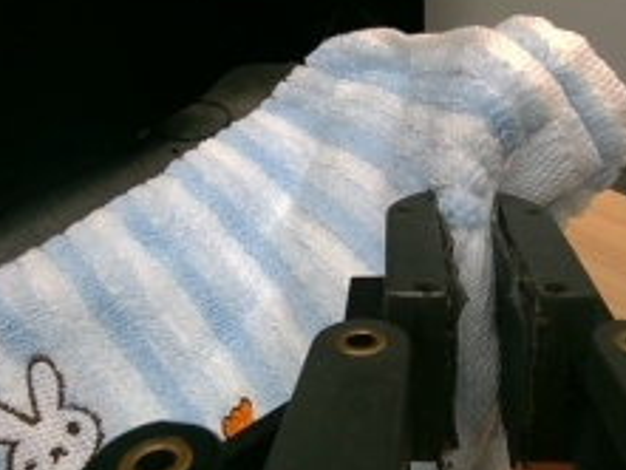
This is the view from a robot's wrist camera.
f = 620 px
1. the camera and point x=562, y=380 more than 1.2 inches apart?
Yes
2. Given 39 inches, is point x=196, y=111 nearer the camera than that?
No
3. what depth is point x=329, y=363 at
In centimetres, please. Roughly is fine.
Roughly 7 centimetres
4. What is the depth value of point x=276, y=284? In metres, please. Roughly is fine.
Roughly 0.14 metres
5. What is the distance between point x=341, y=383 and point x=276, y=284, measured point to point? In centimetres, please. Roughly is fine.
Roughly 7 centimetres
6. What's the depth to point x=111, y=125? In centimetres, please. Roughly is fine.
Roughly 149 centimetres
